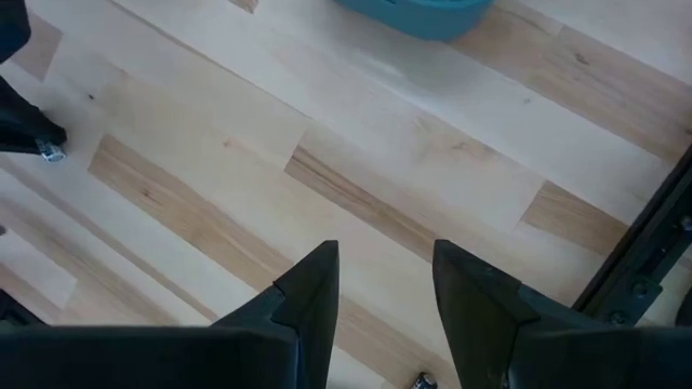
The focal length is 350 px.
the spot at pixel <181, 79> depth: 27.2 centimetres
depth reading for the spot at pixel <10, 266>: 31.6 centimetres
camera range to the spot at pixel <486, 128>: 23.0 centimetres
